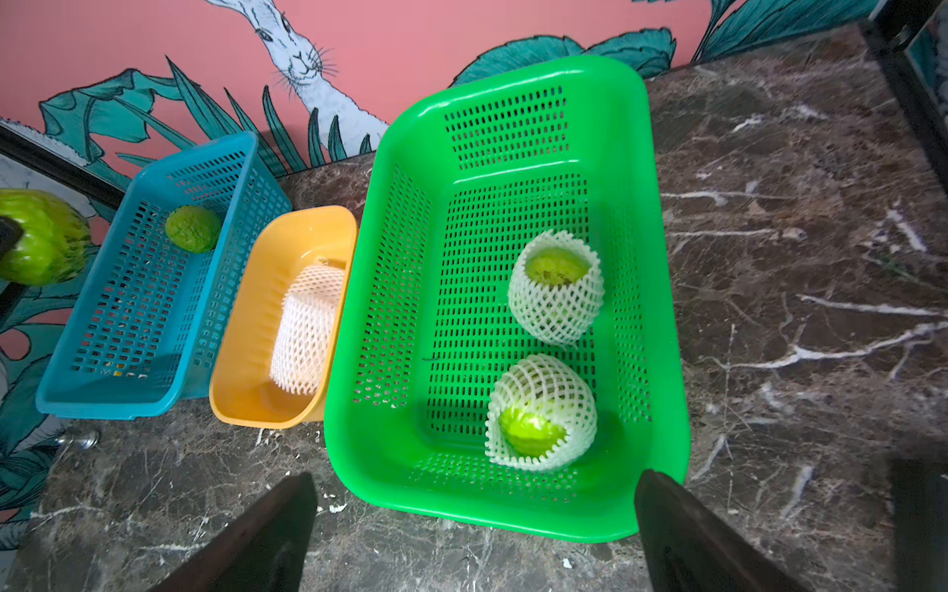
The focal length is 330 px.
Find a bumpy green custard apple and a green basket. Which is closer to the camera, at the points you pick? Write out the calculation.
Bumpy green custard apple: pixel (192, 227), depth: about 51.2 cm
Green basket: pixel (518, 155), depth: about 39.9 cm
Comparison: 39.9 < 51.2
Closer: green basket
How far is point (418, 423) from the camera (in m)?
0.34
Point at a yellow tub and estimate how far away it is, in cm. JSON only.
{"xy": [304, 235], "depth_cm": 45.5}
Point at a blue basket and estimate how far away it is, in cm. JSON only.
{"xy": [136, 348], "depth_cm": 49.2}
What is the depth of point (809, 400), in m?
0.26
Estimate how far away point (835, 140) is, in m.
0.31
